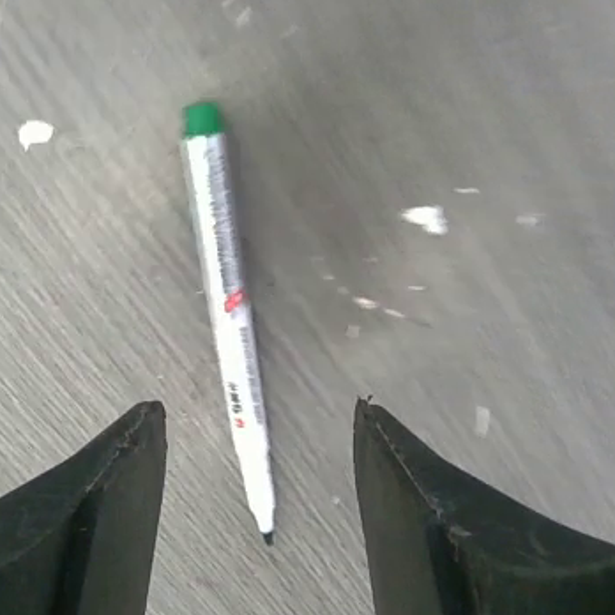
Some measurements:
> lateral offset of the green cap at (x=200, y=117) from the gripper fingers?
About 0.014 meters left.
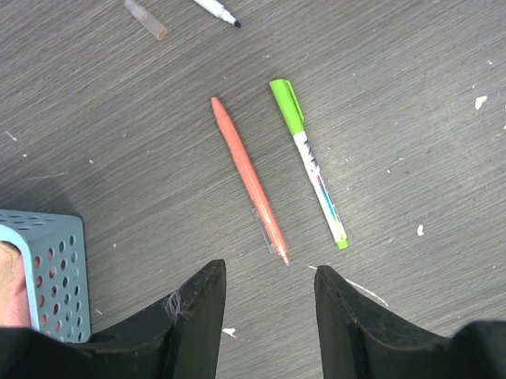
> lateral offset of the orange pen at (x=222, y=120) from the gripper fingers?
About 0.035 meters left.
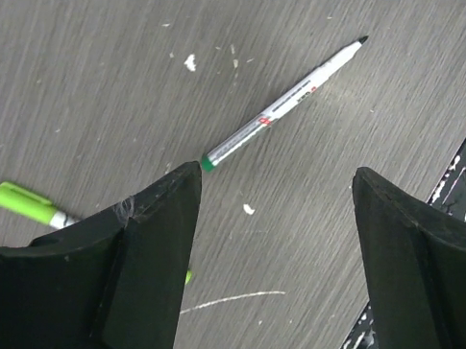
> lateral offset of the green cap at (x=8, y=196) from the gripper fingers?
About 0.172 meters left.
